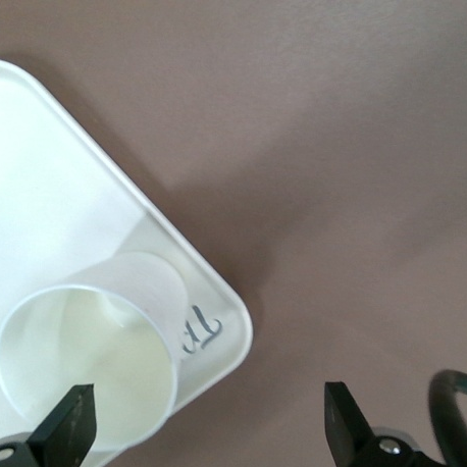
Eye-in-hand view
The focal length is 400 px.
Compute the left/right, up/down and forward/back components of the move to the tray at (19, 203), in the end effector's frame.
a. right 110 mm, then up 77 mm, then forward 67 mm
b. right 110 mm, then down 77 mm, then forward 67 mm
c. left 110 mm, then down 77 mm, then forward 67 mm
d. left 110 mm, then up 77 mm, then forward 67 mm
d

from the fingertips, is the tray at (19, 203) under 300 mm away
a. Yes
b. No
a

